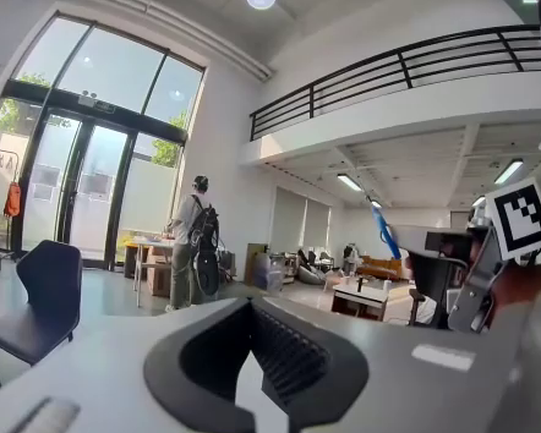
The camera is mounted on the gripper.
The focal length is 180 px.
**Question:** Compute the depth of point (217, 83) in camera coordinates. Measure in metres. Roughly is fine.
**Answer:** around 3.41m

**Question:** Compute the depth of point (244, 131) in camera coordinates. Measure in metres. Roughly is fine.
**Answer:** around 3.93m

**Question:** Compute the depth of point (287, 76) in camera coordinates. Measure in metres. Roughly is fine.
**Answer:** around 3.55m

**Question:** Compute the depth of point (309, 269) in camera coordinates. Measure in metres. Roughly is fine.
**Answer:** around 5.63m

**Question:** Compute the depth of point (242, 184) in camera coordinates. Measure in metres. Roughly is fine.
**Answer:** around 3.98m

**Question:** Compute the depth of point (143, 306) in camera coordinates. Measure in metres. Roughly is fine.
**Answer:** around 1.74m

